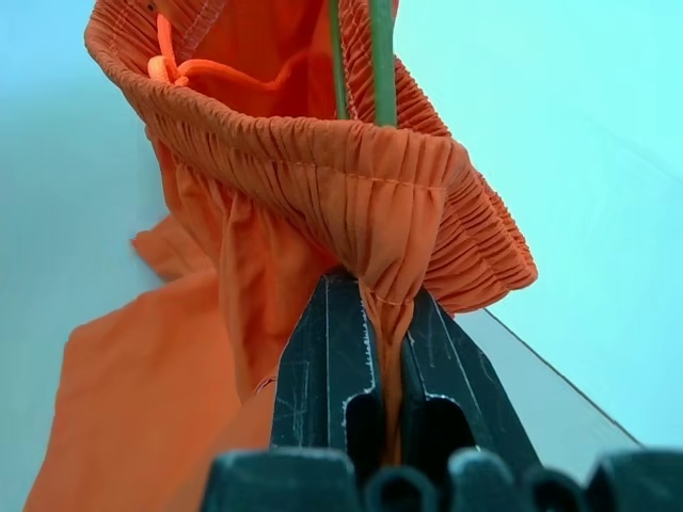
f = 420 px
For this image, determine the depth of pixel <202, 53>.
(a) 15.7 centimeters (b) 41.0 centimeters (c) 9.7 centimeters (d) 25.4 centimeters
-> a
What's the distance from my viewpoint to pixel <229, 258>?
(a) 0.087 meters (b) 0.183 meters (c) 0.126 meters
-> c
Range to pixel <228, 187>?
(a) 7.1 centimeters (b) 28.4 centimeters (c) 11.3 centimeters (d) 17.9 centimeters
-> c
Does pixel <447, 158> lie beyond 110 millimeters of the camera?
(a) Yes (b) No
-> b
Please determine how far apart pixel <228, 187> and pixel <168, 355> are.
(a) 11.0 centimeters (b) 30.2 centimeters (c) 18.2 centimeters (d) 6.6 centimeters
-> c
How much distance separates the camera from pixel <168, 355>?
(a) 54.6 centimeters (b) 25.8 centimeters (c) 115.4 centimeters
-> b
